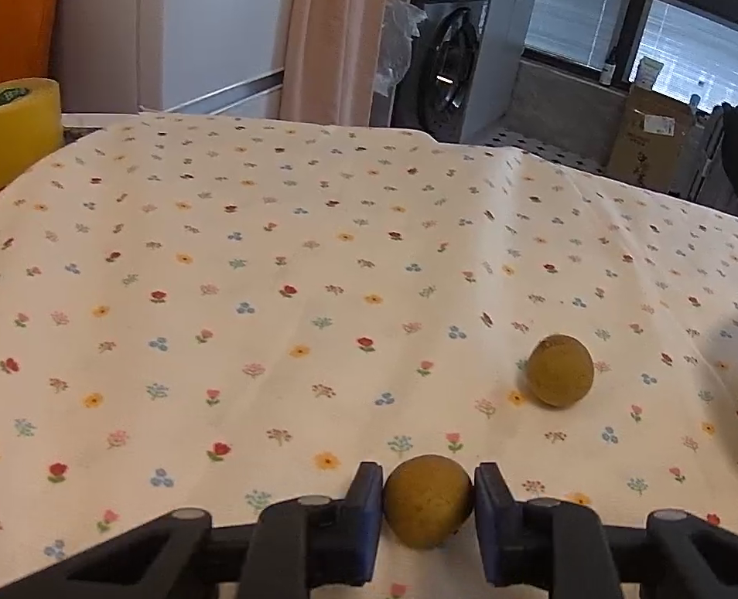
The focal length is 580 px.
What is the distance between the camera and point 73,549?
0.138 m

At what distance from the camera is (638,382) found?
223mm

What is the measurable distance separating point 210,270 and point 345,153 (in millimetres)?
157

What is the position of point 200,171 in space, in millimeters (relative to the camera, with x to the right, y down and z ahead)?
(-101, -76, 329)

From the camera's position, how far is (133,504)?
15.3cm

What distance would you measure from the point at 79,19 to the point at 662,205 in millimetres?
865

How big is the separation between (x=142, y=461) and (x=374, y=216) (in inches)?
7.33

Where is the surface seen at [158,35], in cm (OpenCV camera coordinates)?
(-30.9, -38.2, 73.1)

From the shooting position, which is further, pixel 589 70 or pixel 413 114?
pixel 589 70

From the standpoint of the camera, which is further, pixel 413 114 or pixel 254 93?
pixel 413 114

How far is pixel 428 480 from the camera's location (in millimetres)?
135

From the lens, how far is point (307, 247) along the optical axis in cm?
27.3

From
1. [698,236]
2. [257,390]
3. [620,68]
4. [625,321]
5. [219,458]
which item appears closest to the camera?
[219,458]

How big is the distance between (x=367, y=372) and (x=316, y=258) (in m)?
0.078

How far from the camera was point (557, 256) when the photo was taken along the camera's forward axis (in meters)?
0.300

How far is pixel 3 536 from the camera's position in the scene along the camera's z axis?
13.1cm

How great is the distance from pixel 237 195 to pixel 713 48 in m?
2.630

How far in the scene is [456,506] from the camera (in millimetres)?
134

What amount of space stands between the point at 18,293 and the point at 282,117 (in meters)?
0.952

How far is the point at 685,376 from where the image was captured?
9.05 inches

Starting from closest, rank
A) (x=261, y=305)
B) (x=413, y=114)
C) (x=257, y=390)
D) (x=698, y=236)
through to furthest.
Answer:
1. (x=257, y=390)
2. (x=261, y=305)
3. (x=698, y=236)
4. (x=413, y=114)

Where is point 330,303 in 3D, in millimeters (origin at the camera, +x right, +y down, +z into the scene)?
(-16, 2, 243)

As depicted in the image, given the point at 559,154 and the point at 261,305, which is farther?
the point at 559,154
